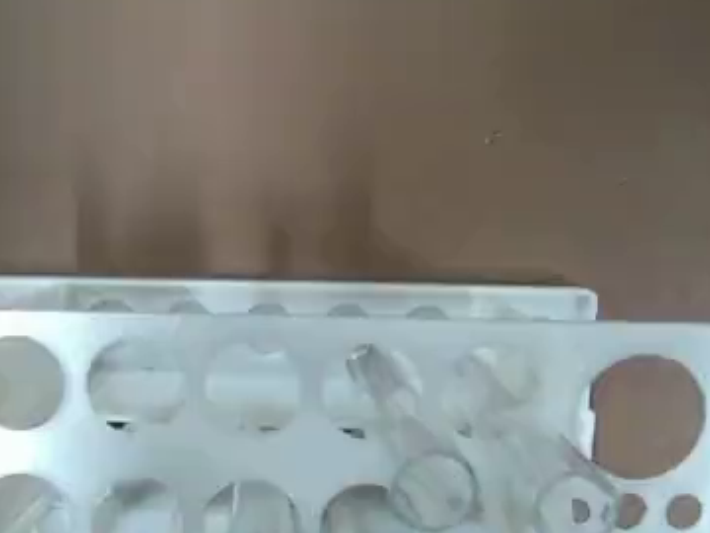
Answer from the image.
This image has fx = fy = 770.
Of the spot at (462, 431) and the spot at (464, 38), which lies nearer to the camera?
The spot at (462, 431).

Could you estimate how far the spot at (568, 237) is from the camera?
0.281 m.

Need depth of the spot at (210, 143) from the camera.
0.269 m.

